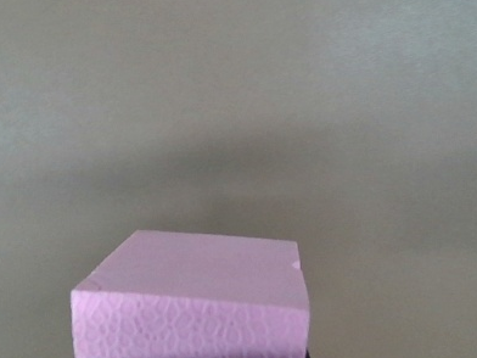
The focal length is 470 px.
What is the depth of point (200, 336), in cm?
11.8
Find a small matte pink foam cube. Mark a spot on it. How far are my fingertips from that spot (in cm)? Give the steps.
Where the fingertips would meet: at (199, 353), depth ≈ 16.4 cm
Small matte pink foam cube: at (191, 323), depth ≈ 11.8 cm
Forward = object depth - fingertip depth = 11.8 - 16.4 = -4.6 cm
Right of the fingertips ≈ 0.1 cm
Down from the fingertips ≈ -2.4 cm
Distance = sqrt(forward^2 + right^2 + down^2) = sqrt((-4.6)^2 + 0.1^2 + (-2.4)^2) = 5.2 cm
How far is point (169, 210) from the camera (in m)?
0.351
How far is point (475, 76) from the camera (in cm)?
29.4
